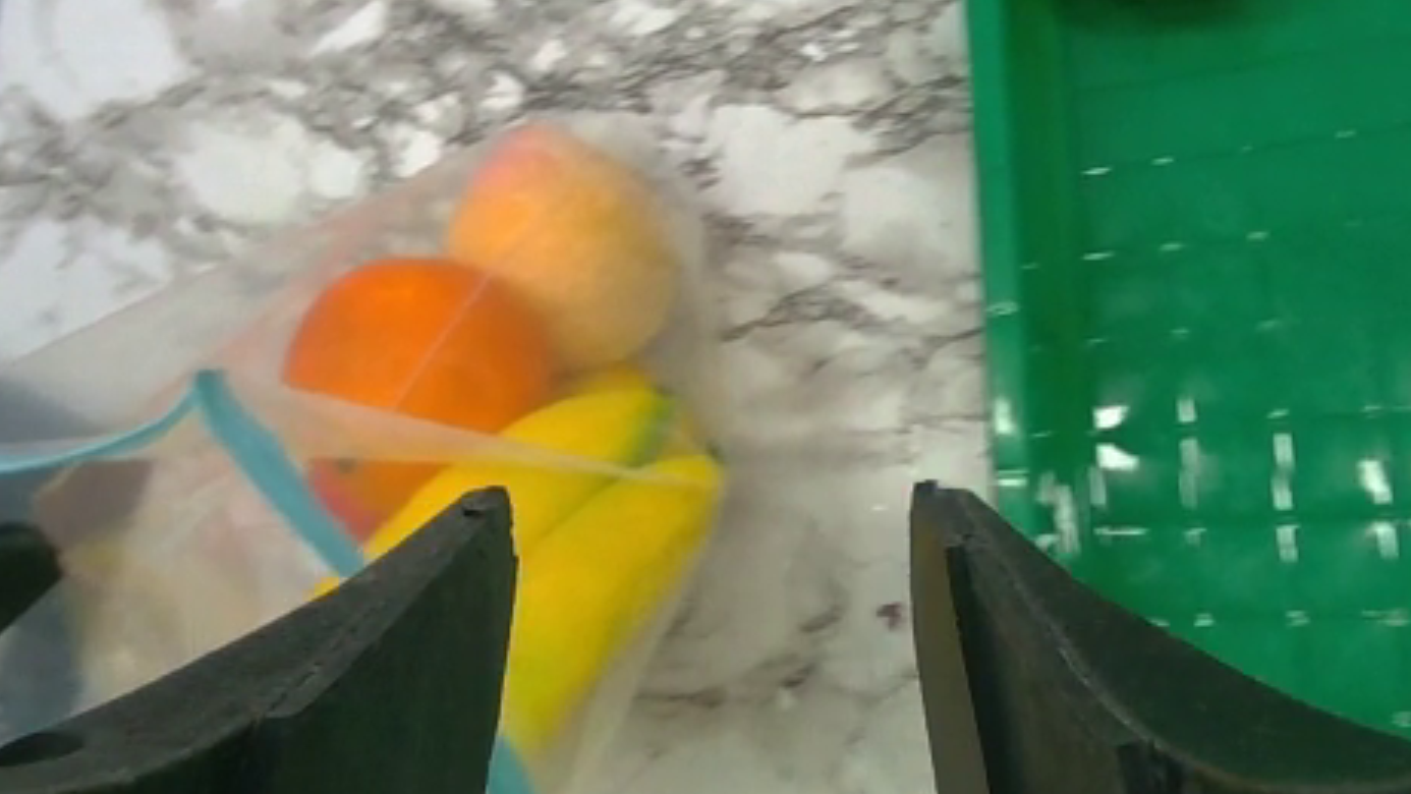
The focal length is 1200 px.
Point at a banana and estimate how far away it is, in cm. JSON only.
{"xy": [603, 572], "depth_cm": 29.8}
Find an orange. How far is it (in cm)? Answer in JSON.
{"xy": [426, 340], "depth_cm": 31.8}
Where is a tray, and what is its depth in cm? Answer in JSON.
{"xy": [1360, 236], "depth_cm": 34.1}
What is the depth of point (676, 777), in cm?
40.2
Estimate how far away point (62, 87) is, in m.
0.585
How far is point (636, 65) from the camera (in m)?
0.452
